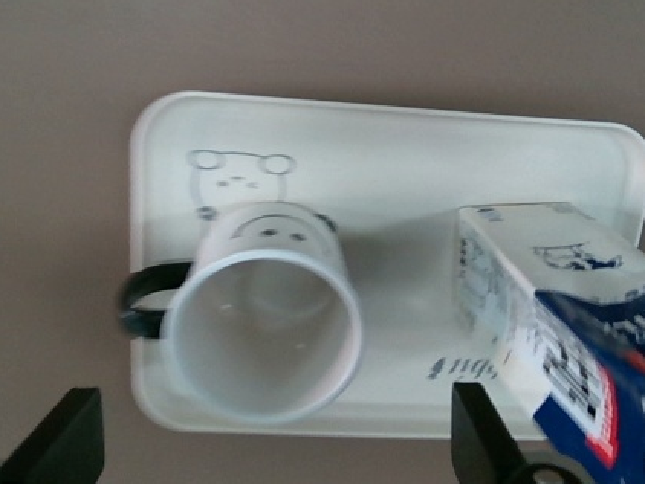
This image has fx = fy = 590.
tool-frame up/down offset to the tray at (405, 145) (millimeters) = 63 up
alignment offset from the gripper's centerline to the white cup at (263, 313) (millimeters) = 24 to the left / 43 down
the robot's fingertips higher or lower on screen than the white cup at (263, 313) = lower
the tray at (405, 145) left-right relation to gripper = right
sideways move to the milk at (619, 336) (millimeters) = 130 to the right
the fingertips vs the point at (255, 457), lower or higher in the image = higher
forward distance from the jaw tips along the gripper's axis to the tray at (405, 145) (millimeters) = 191
